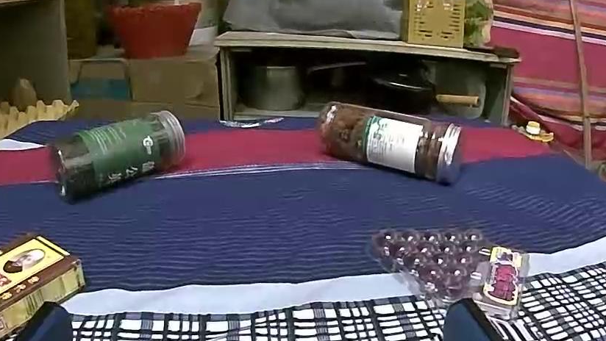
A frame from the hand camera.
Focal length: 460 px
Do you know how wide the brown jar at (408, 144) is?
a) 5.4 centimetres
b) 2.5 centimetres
a

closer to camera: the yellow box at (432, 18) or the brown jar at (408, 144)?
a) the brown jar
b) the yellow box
a

